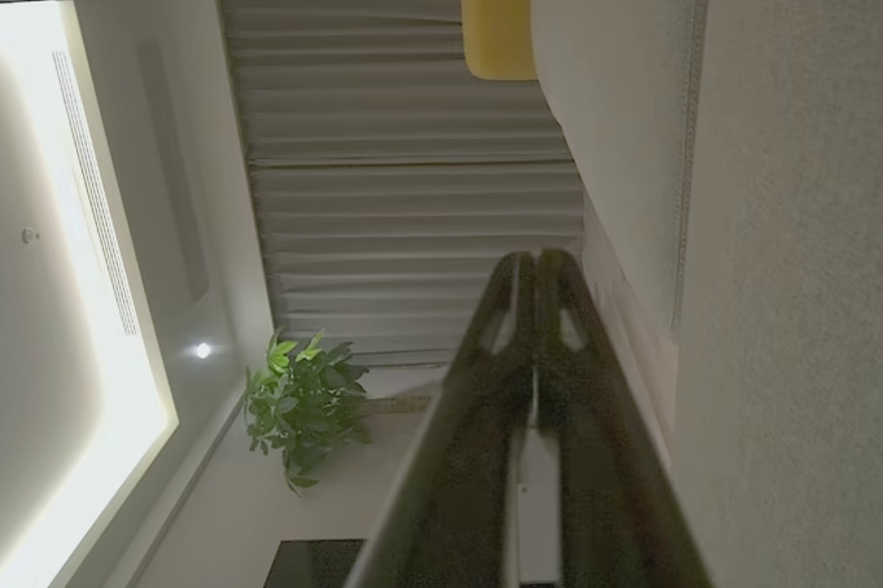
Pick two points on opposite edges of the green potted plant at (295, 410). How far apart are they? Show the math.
Physical size ≈ 64.6 cm
Opposite edges: (243, 413), (366, 406)
Apparent size = √((366 − 243)² + (413 − 406)²) = 123 px
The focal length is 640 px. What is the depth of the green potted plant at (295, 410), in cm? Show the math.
Distance from the camera = focal length × physical size ÷ apparent size = 640 × 64.6 ÷ 123 = 336.1 cm
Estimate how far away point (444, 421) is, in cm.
7.2
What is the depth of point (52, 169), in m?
2.680
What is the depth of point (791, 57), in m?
0.259
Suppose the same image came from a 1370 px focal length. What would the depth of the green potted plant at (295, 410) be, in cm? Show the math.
Distance from the camera = focal length × physical size ÷ apparent size = 1370 × 64.6 ÷ 123 = 719.5 cm
